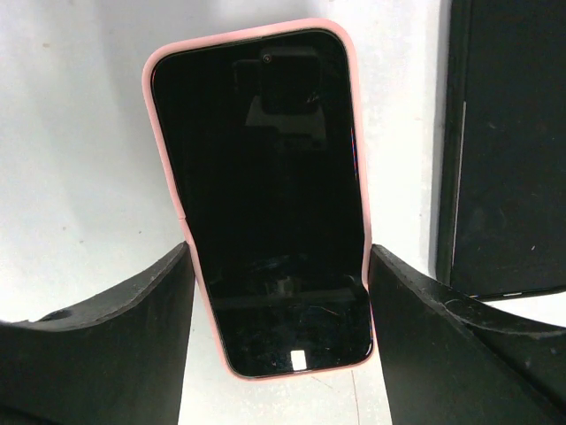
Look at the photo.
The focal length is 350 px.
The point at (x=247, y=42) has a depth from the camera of 12.3 cm.
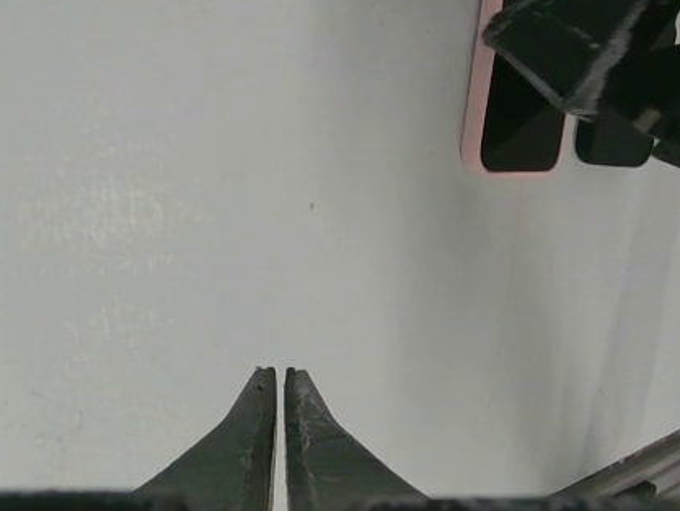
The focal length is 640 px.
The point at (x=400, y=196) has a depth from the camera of 32.1 cm.
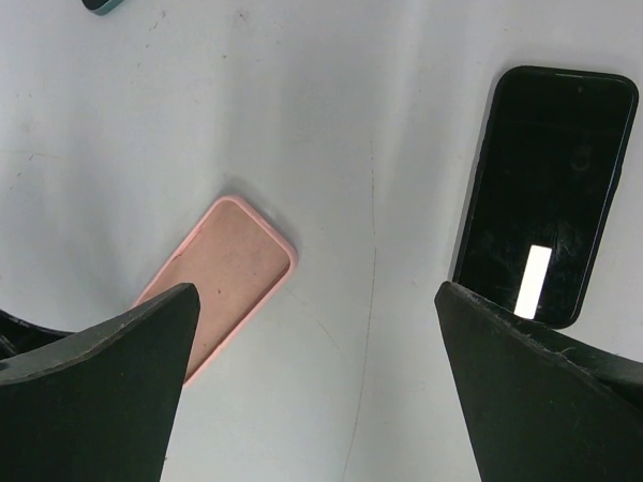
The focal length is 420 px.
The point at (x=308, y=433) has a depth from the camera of 31.6 cm.
